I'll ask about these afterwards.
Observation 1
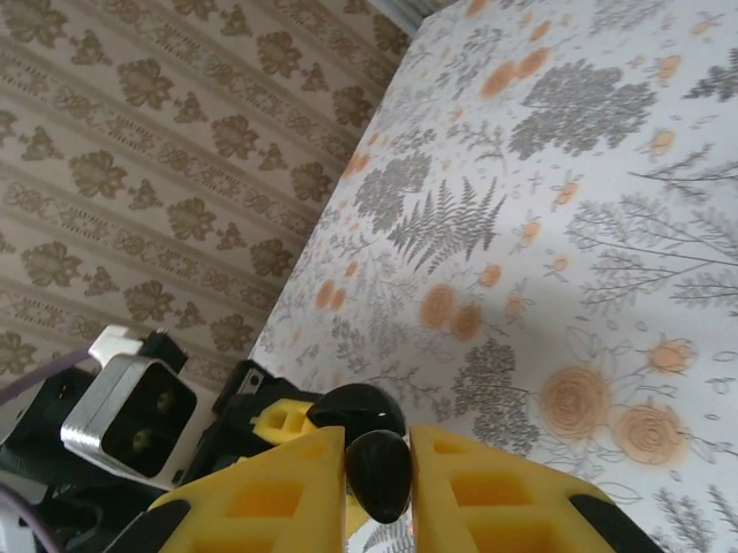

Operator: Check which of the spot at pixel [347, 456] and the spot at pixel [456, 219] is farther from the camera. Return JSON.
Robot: {"result": "spot at pixel [456, 219]"}
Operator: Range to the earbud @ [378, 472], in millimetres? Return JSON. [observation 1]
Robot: {"result_mm": 84}
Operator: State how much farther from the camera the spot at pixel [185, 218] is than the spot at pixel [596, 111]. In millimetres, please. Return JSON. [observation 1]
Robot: {"result_mm": 360}
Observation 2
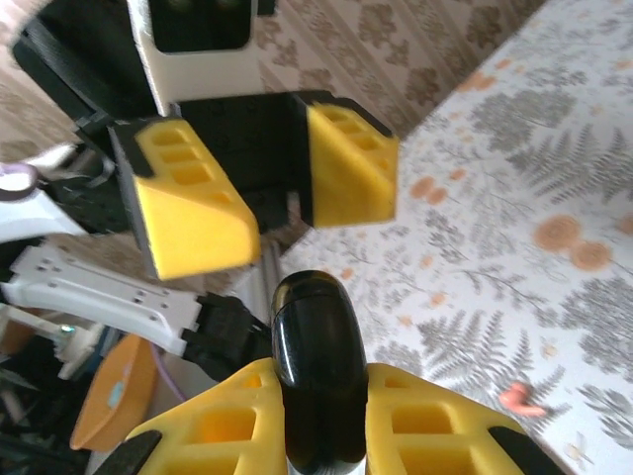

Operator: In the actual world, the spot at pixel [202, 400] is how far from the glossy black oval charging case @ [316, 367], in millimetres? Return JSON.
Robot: {"result_mm": 23}
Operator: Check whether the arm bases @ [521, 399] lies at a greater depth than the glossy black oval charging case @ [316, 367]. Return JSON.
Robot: {"result": true}
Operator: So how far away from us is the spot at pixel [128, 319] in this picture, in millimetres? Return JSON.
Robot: {"result_mm": 434}
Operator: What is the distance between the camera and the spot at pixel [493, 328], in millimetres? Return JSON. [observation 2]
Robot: {"result_mm": 352}
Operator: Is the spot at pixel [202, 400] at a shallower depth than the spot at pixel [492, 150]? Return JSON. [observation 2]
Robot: {"result": true}
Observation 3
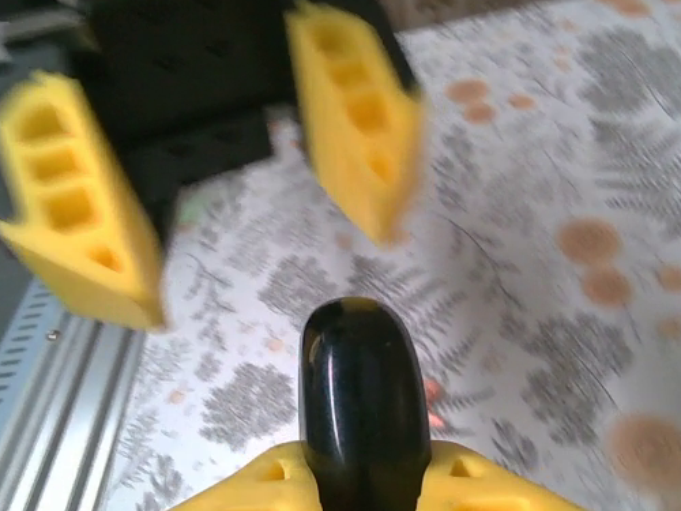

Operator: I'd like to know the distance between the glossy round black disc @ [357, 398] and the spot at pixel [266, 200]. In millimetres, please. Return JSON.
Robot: {"result_mm": 399}
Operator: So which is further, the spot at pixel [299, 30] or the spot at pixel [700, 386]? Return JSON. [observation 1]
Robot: {"result": "spot at pixel [299, 30]"}
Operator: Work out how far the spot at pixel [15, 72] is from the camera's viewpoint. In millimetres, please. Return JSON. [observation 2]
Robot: {"result_mm": 572}
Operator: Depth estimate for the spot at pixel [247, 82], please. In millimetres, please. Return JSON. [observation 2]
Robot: {"result_mm": 185}
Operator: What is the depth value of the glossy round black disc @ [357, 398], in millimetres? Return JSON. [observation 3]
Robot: {"result_mm": 81}
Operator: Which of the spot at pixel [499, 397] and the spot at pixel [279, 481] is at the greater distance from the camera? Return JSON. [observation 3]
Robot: {"result": "spot at pixel [499, 397]"}
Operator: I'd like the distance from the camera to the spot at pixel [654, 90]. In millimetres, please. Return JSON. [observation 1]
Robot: {"result_mm": 286}
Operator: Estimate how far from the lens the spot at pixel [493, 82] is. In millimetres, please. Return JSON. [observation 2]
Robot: {"result_mm": 584}
